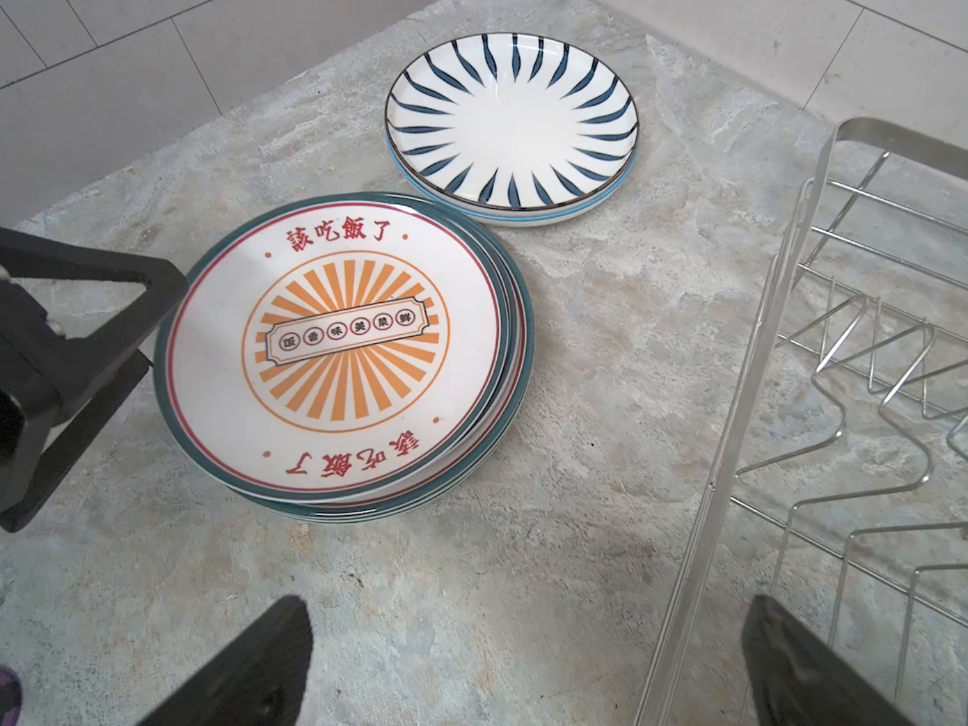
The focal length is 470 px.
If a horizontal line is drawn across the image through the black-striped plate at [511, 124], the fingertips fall below it.
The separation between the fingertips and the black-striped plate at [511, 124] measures 372mm.
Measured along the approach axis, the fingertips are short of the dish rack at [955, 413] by 188mm.
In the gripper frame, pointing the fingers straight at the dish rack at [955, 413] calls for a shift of 286mm to the right and 78mm down.
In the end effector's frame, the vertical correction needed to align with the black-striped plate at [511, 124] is 73mm up.
